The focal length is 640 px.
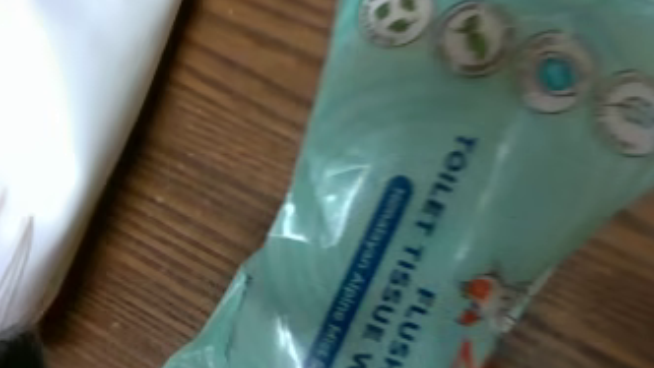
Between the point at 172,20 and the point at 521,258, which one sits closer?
the point at 521,258

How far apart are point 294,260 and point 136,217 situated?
0.066 metres

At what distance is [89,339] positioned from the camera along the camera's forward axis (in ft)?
0.586

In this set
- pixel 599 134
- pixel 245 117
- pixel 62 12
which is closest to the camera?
pixel 599 134

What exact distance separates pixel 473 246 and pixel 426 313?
0.015 m

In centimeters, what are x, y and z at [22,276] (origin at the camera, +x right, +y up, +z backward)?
(-6.7, -2.0, -14.5)

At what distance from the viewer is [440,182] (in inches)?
4.31

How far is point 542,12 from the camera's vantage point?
10.7 centimetres

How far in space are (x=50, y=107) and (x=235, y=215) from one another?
4.9 cm

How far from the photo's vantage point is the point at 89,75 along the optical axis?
0.137 metres

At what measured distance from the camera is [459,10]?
11.0 cm

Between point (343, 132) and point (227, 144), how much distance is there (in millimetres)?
50

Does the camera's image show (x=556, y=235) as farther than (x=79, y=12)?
No

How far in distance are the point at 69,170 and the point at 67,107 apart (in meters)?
0.014

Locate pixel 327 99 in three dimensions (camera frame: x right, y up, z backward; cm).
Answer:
(0.0, 1.5, -11.5)

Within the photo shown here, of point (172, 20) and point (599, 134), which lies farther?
point (172, 20)

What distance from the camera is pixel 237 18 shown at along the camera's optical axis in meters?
0.149

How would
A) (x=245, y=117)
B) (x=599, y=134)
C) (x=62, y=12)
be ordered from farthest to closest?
1. (x=245, y=117)
2. (x=62, y=12)
3. (x=599, y=134)

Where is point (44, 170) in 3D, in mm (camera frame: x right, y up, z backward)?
(-61, 3, -140)

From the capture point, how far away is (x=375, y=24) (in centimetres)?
11.4

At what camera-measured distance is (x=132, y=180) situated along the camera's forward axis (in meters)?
0.166

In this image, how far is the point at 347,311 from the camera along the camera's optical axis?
0.115 m

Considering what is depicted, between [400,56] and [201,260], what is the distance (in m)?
0.080
